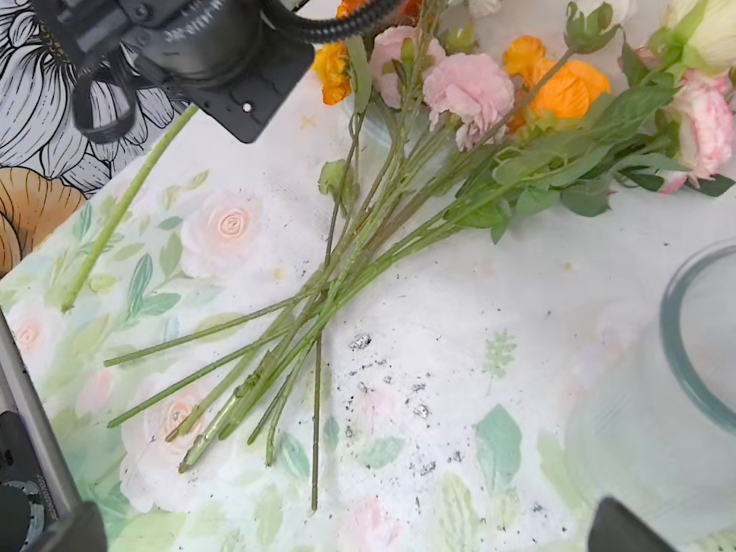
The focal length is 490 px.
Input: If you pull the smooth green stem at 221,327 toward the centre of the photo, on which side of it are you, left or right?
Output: Right.
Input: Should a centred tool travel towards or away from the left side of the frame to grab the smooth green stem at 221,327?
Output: Towards.
